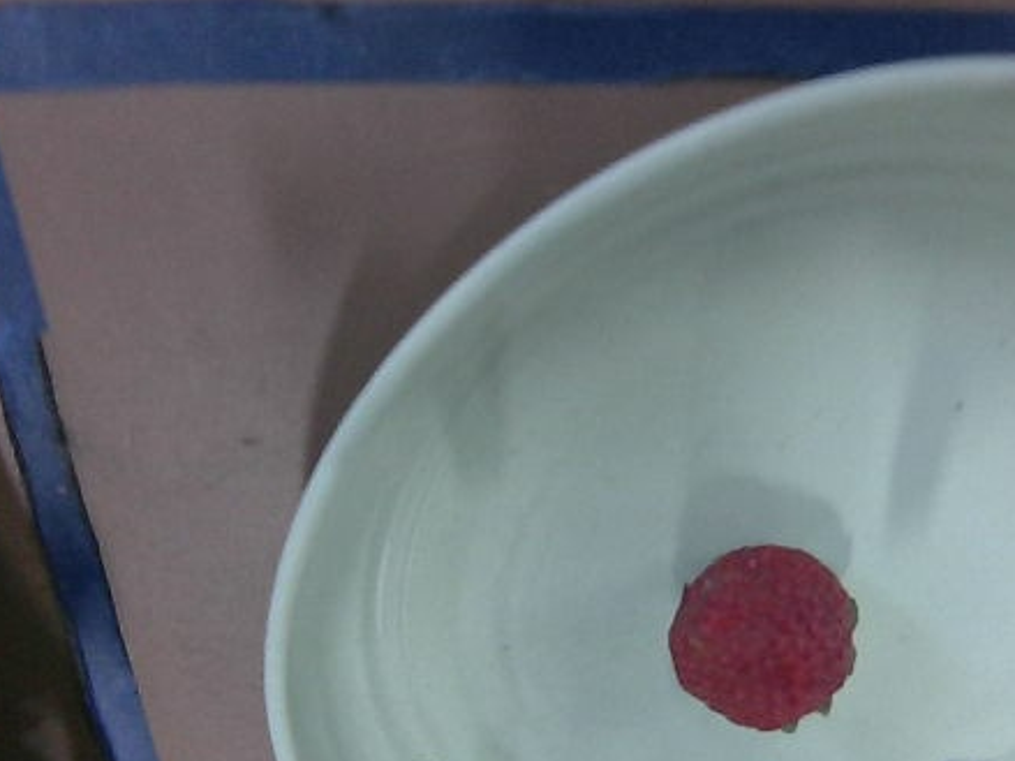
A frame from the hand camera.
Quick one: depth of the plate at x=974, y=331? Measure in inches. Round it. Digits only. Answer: 7
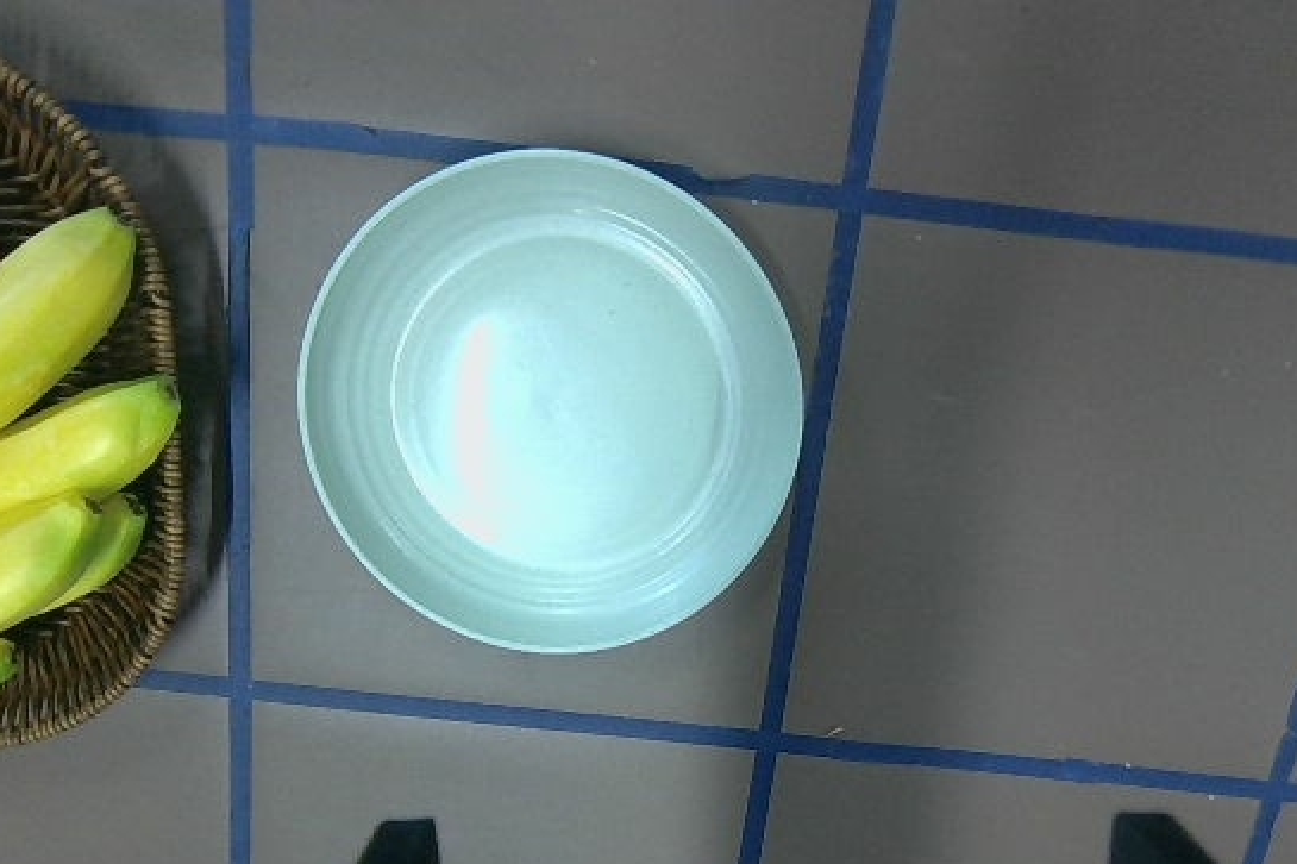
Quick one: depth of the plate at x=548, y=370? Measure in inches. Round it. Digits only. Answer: 18
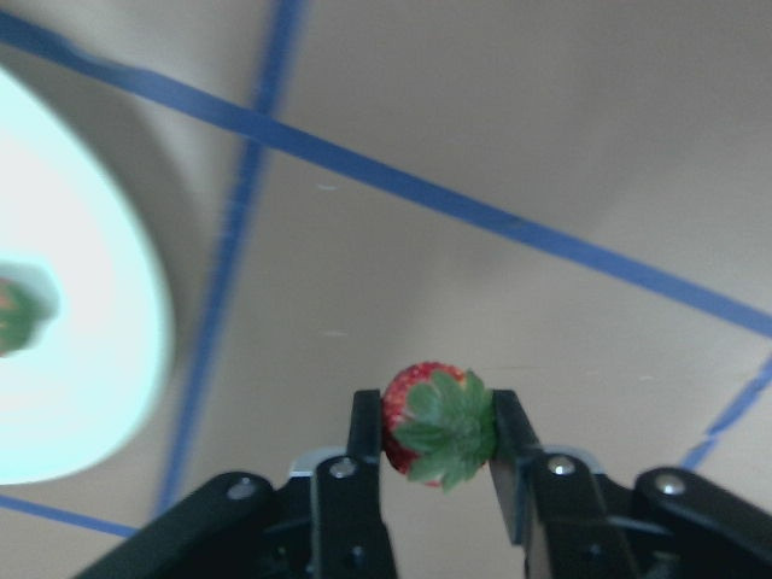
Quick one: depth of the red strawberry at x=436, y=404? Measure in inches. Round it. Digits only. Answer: 5
